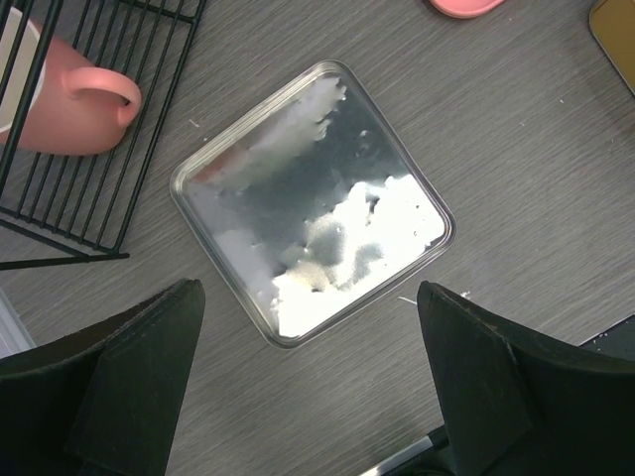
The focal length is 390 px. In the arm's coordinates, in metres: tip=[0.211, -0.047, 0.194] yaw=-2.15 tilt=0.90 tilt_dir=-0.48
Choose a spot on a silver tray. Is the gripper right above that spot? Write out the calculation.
Silver tray: pixel (310, 205)
Going straight down, the gripper lands at: (339, 265)
Gap right in the picture ~ -0.025 m
Gap up in the picture ~ 0.051 m
Picture right, in the arm's axes = (cos(yaw), sin(yaw)) = (cos(-2.15), sin(-2.15)) = (-0.547, -0.837)
Picture up, in the arm's axes = (-sin(yaw), cos(yaw)) = (0.837, -0.547)
Move = gap right * picture right + gap up * picture up = -0.025 * (-0.547, -0.837) + 0.051 * (0.837, -0.547) = (0.056, -0.007) m
New position = tip + move = (0.211, -0.047) + (0.056, -0.007) = (0.267, -0.054) m
Length of the move = sqrt(0.056**2 + (-0.007)**2) = 0.056 m
Lined up (within 0.02 m)? 0.056 >= 0.02, so no
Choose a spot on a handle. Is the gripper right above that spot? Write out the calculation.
Handle: pixel (77, 79)
Going straight down, the gripper lands at: (339, 265)
Gap right in the picture ~ -0.154 m
Gap up in the picture ~ 0.119 m
Picture right, in the arm's axes = (cos(yaw), sin(yaw)) = (cos(-2.15), sin(-2.15)) = (-0.547, -0.837)
Picture up, in the arm's axes = (-sin(yaw), cos(yaw)) = (0.837, -0.547)
Move = gap right * picture right + gap up * picture up = -0.154 * (-0.547, -0.837) + 0.119 * (0.837, -0.547) = (0.184, 0.064) m
New position = tip + move = (0.211, -0.047) + (0.184, 0.064) = (0.395, 0.017) m
Length of the move = sqrt(0.184**2 + 0.064**2) = 0.195 m
Lined up (within 0.02 m)? 0.195 >= 0.02, so no
